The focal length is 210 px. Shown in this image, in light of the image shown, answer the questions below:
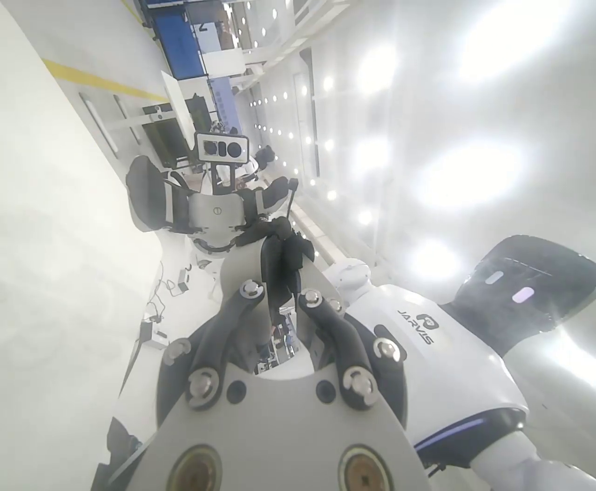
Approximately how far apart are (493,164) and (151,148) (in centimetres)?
506.9

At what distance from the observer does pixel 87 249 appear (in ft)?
1.284

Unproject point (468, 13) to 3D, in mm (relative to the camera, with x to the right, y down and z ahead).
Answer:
(2594, -3294, 2962)

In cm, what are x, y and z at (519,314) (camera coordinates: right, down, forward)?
(44.9, 13.5, 39.9)

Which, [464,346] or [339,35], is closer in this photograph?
[464,346]

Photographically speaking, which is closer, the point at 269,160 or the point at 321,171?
the point at 269,160

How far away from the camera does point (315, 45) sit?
5244 mm

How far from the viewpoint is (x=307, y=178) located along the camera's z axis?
7124 mm

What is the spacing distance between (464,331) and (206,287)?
129.77 inches

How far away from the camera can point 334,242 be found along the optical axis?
666.1cm

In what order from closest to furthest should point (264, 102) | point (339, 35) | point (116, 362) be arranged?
point (116, 362), point (339, 35), point (264, 102)

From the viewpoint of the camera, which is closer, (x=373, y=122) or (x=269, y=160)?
(x=269, y=160)

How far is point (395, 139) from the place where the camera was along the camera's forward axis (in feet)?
14.300

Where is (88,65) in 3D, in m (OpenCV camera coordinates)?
(-1.780, -1.600, 1.861)

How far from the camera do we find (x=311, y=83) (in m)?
5.705

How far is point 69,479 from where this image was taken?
0.825 ft

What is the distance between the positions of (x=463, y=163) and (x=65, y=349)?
16.230ft

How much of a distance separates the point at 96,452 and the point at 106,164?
590 millimetres

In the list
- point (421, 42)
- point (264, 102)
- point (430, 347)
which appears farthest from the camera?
point (264, 102)

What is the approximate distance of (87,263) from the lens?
381mm

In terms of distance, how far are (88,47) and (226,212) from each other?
10.097 ft

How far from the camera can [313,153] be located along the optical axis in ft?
21.524

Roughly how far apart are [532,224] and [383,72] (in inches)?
146.68
